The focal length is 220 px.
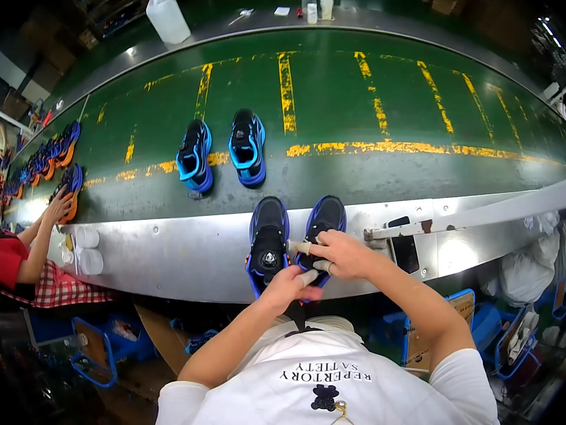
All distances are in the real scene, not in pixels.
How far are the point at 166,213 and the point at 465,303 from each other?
116.5 centimetres

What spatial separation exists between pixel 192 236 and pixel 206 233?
4.5 centimetres

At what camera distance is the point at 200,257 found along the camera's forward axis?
1.830ft

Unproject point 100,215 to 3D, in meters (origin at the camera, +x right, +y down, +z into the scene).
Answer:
(-0.708, 0.018, 0.625)

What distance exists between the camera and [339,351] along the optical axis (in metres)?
0.293

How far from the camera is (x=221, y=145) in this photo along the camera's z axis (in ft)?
2.065

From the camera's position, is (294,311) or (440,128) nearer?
(294,311)

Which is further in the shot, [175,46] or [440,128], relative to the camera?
[175,46]

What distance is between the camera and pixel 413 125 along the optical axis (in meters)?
0.600

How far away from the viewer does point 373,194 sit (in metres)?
0.571

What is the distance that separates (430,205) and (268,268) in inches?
19.34

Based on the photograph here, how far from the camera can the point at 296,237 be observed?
0.551 m

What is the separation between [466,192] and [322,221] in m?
0.557

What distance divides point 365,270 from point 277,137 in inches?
17.59

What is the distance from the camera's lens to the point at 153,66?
0.684m

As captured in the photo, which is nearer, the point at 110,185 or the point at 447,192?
the point at 447,192

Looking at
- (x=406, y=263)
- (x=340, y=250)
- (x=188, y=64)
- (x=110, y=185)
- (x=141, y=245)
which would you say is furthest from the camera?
(x=188, y=64)

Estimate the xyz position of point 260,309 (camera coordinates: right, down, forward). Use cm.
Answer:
(-3.7, 15.6, 32.7)

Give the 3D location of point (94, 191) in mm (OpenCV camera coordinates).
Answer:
(-765, -76, 637)

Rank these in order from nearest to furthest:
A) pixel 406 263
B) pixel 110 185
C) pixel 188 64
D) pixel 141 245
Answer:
pixel 406 263, pixel 141 245, pixel 110 185, pixel 188 64

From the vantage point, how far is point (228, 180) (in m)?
0.607

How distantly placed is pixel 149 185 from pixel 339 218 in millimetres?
596

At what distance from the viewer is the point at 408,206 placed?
0.543 m
